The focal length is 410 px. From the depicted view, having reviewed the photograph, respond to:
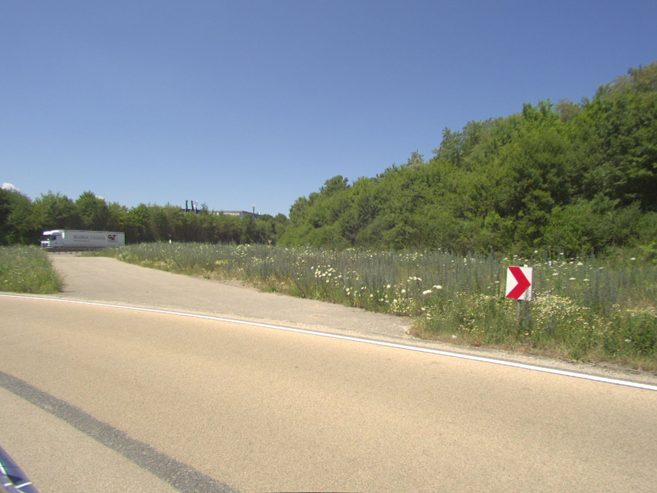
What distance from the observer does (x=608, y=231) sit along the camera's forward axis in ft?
87.6

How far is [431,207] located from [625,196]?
1717 centimetres

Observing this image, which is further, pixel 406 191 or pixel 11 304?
pixel 406 191

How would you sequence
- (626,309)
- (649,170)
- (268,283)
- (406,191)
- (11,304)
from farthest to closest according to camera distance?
1. (406,191)
2. (649,170)
3. (268,283)
4. (11,304)
5. (626,309)

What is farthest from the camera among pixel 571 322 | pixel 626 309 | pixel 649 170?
pixel 649 170

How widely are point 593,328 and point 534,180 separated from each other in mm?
26140

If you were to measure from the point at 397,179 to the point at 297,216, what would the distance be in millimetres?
30213

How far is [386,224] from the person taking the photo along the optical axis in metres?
42.8

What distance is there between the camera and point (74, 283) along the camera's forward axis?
1643cm

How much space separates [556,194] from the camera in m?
30.3

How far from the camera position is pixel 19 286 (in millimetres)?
12435

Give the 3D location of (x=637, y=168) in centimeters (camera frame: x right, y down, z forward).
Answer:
(1929, -477, 2628)

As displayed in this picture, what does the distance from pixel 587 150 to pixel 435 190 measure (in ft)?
51.5

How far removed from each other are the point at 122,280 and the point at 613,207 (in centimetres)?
2944

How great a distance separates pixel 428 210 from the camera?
4079cm

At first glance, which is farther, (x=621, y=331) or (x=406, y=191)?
(x=406, y=191)

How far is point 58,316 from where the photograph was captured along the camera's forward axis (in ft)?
28.9

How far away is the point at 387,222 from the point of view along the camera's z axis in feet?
141

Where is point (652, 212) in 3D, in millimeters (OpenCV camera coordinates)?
(21405, -2217, 27837)

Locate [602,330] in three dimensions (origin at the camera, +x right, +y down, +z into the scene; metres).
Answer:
(4.09, 1.22, 6.29)

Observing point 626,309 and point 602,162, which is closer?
point 626,309

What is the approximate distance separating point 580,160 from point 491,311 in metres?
27.2

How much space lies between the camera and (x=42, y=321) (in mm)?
8082
